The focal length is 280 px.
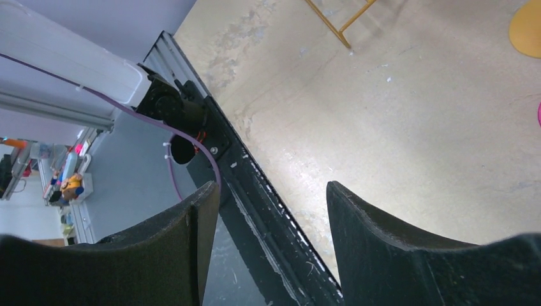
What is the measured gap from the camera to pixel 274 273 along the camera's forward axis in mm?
415

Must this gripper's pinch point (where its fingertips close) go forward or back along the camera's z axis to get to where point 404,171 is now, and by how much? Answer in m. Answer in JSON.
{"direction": "forward", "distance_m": 0.193}

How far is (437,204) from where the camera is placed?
31.8 cm

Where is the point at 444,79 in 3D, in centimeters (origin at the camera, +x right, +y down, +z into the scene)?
(20.4, -9.5, 33.2)

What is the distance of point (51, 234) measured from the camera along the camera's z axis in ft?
7.433

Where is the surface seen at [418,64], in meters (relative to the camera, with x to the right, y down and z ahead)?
(0.182, -0.119, 0.350)

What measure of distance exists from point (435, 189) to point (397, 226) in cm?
28.1

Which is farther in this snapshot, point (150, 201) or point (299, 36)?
point (150, 201)

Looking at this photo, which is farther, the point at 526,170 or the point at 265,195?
the point at 265,195

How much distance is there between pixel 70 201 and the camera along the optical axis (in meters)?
0.763

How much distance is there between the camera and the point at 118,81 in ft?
1.266

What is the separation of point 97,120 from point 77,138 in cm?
17.6

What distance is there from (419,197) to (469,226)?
0.189ft

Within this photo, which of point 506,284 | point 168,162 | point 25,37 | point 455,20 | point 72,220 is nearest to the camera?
point 506,284

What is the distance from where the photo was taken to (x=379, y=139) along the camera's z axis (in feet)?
1.197

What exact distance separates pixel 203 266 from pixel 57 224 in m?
2.871

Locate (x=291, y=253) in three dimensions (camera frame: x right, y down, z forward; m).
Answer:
(0.023, 0.142, 0.408)

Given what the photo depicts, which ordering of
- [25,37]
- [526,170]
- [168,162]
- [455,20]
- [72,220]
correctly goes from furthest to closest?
1. [72,220]
2. [168,162]
3. [455,20]
4. [25,37]
5. [526,170]

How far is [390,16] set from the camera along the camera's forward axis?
0.378 metres

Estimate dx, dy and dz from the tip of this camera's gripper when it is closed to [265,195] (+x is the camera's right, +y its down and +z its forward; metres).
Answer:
(-0.016, 0.046, 0.300)

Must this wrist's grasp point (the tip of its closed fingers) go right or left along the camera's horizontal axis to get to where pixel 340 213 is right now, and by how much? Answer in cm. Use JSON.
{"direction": "right", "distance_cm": 2.9}

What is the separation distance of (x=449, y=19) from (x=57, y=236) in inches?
116.21

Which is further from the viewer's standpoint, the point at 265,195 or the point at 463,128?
the point at 265,195

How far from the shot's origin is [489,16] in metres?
0.315

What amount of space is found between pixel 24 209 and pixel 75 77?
2.471 meters

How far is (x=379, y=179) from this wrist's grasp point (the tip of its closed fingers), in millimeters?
249

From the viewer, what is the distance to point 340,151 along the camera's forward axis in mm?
392
